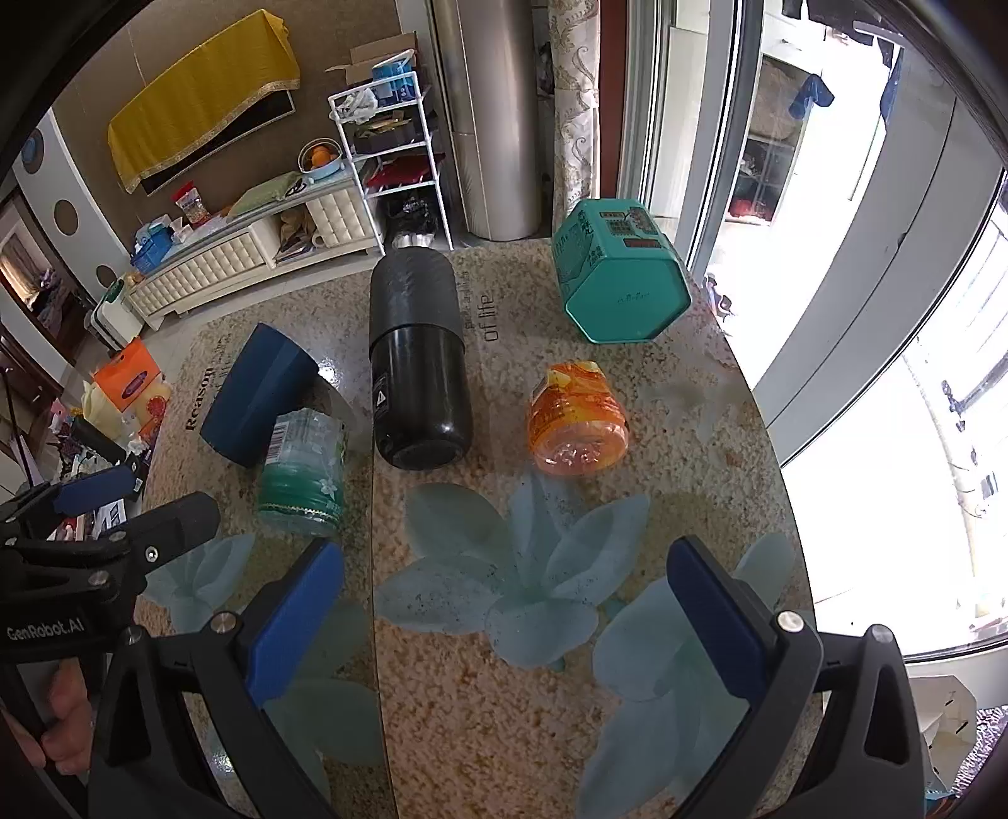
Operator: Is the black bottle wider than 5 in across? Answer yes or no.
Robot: No
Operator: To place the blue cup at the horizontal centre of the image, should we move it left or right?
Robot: Right
